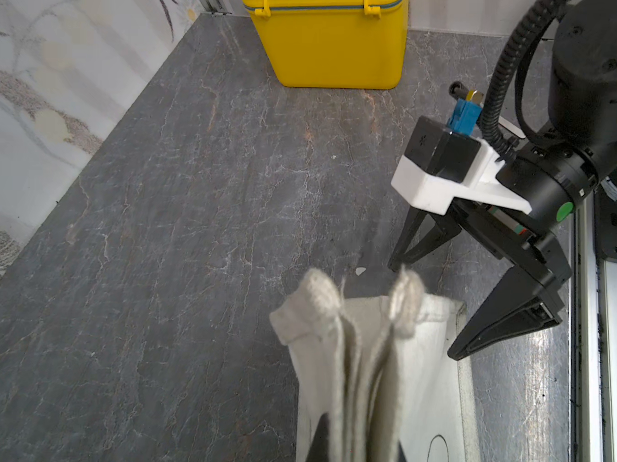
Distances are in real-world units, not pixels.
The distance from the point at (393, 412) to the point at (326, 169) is 14.1 inches.
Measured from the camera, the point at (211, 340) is 14.7 inches away.
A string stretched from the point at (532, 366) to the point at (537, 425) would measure 1.8 inches.
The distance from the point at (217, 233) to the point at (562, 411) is 16.3 inches.
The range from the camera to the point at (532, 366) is 10.9 inches.
